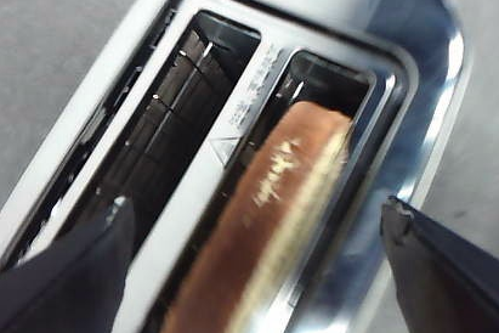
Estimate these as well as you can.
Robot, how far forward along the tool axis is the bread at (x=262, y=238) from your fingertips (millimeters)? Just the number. 34
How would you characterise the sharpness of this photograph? Somewhat blurred overall
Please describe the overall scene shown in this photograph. A silver toaster with two long slots is viewed from above against a grey surface. A piece of bread with a brown crust sits in the right-hand slot, while the left-hand slot appears empty. Dark gripper fingers extend into view from the lower left and lower right.
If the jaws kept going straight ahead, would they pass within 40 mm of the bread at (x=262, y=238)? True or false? True
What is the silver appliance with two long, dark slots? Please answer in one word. Toaster
